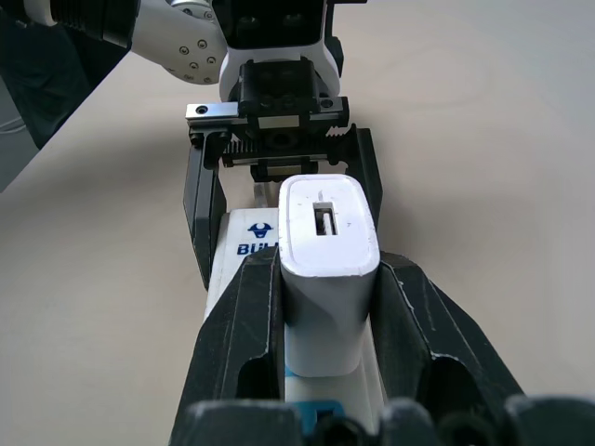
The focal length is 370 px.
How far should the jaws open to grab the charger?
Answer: Edge to edge, the charger spans 0.020 meters.
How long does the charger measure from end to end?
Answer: The longest measurement of the charger is around 0.059 meters.
